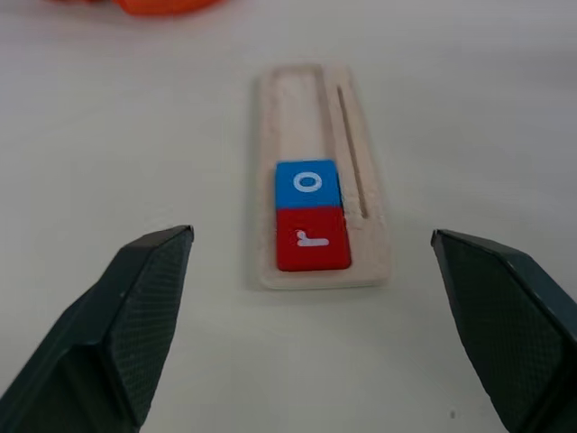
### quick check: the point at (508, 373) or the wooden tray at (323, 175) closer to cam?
The point at (508, 373)

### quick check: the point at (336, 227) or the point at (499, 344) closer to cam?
The point at (499, 344)

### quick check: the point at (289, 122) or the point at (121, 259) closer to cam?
The point at (121, 259)

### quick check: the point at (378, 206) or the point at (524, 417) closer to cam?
The point at (524, 417)

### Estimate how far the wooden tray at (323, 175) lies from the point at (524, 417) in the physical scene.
Approx. 5.4 inches

